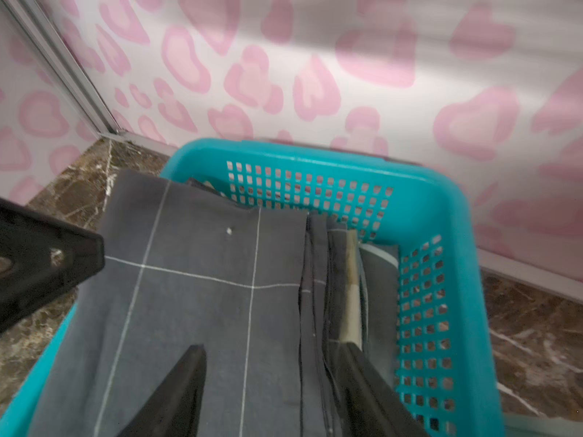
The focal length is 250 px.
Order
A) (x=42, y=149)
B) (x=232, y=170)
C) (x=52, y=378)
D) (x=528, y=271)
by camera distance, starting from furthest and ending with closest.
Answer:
(x=42, y=149) → (x=528, y=271) → (x=232, y=170) → (x=52, y=378)

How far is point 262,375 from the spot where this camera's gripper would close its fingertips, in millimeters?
93

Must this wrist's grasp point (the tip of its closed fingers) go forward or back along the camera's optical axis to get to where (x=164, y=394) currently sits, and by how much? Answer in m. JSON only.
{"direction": "back", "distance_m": 0.030}

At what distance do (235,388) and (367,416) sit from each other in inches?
4.90

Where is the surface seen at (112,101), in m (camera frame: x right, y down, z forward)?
(-0.316, -0.193, 0.402)

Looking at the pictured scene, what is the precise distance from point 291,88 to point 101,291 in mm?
243

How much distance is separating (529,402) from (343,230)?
202 millimetres

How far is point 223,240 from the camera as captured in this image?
8.20 inches

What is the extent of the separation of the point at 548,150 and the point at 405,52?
5.55 inches

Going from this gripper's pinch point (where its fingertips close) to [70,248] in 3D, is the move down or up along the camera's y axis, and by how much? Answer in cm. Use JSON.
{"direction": "up", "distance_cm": 4.1}

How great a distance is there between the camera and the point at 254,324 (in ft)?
0.611

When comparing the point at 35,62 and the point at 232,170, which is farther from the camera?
the point at 35,62

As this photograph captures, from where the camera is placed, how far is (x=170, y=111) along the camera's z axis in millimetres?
360

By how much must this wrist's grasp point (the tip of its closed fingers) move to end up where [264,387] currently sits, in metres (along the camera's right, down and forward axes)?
(-0.010, 0.058, 0.073)

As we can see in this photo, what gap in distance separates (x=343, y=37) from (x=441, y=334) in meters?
0.227

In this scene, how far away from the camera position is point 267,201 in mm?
280

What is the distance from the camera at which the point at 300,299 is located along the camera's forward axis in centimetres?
20.0

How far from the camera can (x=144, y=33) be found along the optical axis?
280mm

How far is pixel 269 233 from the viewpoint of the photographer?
0.222 metres

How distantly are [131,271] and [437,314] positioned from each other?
8.66 inches

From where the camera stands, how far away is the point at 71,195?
34.7 cm

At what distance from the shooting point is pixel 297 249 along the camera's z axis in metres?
0.217

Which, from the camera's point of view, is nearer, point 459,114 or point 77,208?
point 459,114

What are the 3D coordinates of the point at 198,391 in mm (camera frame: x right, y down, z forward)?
(-34, 59, 86)

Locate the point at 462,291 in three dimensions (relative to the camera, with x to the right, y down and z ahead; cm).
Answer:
(10.9, 4.4, 16.9)

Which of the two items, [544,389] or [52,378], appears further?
[544,389]

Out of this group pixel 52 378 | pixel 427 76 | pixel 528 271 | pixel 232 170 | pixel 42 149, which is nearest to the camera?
pixel 52 378
